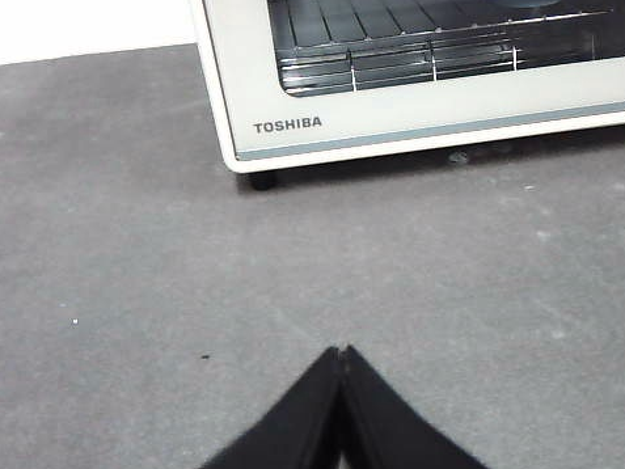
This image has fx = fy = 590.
Compare the depth of the oven seen at (461, 37) and point (274, 172); which is closer to the camera?
Answer:
The oven seen at (461, 37).
Measure how much further back point (50, 16) is relative to point (304, 301). Give it in millimetres.
Answer:
373 millimetres.
What's the depth to point (608, 417)? Give it in millimetres.
Answer:
234 millimetres.
Work out how far point (469, 292) is from the camera's viewpoint. Give it in millimetres.
Answer:
304 millimetres.
